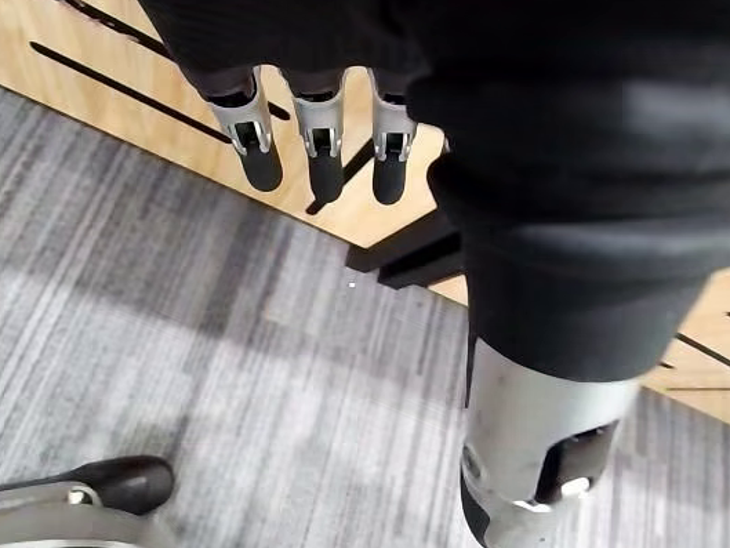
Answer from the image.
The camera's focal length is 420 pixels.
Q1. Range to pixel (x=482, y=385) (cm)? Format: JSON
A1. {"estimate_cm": 8.6}

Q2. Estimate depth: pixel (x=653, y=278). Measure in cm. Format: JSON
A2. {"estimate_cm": 6.1}

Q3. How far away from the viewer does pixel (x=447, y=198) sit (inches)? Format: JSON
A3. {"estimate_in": 2.8}

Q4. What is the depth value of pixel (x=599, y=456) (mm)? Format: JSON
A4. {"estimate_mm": 83}

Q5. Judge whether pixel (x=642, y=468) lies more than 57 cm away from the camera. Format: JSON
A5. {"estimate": true}

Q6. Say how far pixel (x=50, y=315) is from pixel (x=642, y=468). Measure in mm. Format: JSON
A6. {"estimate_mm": 1125}

